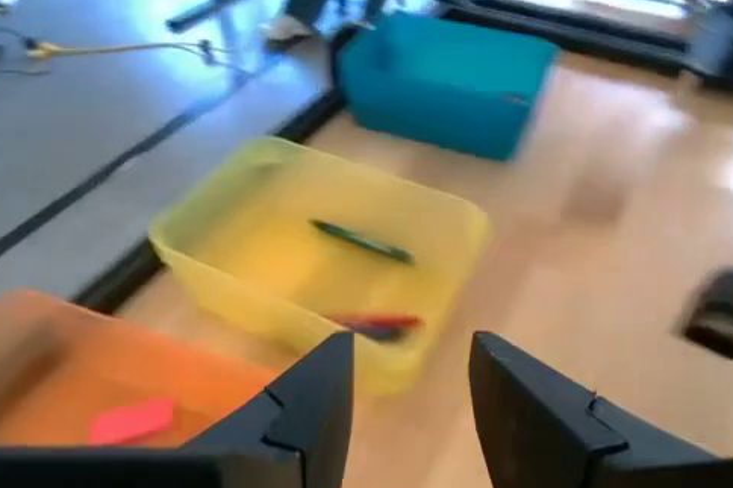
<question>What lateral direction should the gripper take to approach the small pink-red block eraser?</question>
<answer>Left.</answer>
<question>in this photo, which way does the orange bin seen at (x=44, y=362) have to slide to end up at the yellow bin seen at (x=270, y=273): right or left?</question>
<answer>Right.</answer>
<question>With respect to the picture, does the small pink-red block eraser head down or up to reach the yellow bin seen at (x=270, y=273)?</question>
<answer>Up.</answer>
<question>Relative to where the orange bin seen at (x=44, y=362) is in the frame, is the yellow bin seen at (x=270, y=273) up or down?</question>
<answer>Up.</answer>
